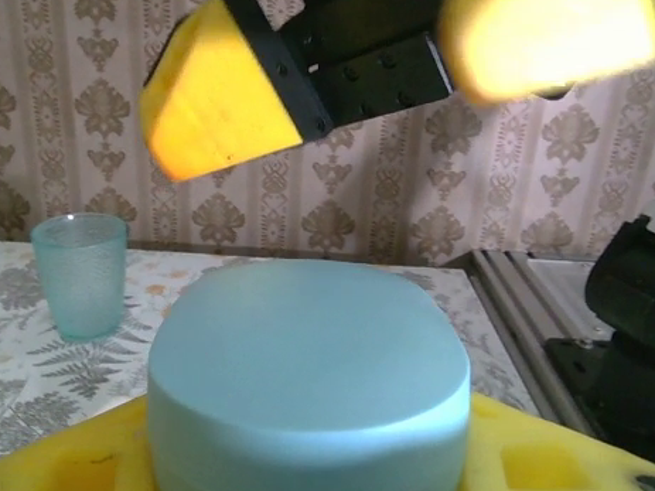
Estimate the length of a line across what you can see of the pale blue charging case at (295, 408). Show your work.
Physical size ~ 3.4 cm
Edges: (149, 408), (468, 408)
Size in pixels = 468 - 149 = 319 px
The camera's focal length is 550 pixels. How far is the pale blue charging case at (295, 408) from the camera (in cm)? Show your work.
Depth = focal length * physical size / size in pixels = 550 * 3.4 / 319 = 5.9 cm
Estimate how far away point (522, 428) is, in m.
0.07
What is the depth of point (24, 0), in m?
0.62
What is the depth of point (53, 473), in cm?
6.4
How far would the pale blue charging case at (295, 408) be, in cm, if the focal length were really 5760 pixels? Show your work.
Depth = focal length * physical size / size in pixels = 5760 * 3.4 / 319 = 61.4 cm
